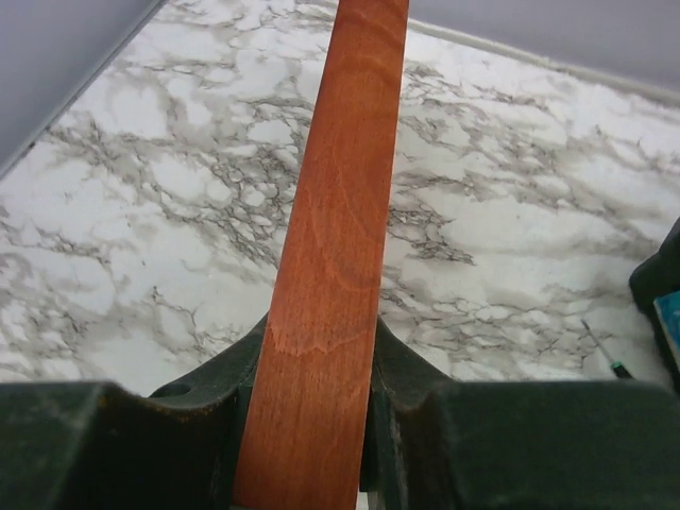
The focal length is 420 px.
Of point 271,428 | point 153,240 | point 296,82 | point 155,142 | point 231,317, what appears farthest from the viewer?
point 296,82

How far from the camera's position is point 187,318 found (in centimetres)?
42.2

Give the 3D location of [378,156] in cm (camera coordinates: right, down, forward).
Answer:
(0.9, -2.5, 10.6)

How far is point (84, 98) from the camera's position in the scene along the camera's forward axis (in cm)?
54.9

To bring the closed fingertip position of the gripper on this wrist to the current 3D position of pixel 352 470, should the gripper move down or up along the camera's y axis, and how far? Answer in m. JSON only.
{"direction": "down", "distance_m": 0.020}

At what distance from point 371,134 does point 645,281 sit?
1.363 ft

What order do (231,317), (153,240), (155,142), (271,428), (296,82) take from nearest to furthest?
(271,428)
(231,317)
(153,240)
(155,142)
(296,82)

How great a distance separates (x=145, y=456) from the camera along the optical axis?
0.043m

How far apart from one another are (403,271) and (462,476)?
16.11 inches

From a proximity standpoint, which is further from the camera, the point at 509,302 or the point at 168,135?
the point at 168,135

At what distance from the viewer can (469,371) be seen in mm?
396

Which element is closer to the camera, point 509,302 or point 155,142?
point 509,302

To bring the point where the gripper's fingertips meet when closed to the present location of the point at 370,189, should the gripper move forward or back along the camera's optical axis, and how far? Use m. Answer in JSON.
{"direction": "back", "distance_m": 0.048}

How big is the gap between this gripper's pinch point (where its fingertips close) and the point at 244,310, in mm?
293

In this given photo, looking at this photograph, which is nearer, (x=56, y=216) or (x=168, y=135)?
(x=56, y=216)

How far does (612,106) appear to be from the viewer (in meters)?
0.541

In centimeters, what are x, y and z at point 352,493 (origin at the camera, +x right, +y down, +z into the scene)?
(0.2, 4.3, 7.5)

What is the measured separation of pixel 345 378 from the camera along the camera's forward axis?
82mm

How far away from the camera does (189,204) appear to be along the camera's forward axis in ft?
1.571

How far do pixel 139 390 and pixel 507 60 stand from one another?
61.2 cm

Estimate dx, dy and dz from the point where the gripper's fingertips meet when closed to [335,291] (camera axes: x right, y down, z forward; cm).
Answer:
(0.4, -1.2, -5.9)

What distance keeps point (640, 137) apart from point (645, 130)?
0.016 metres

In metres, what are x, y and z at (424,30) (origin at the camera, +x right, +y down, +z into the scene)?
(0.119, -0.331, 0.604)

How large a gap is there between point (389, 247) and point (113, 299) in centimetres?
29.6

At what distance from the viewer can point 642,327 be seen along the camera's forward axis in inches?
16.41

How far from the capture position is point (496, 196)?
0.483 meters

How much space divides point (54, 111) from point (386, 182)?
61.5 centimetres
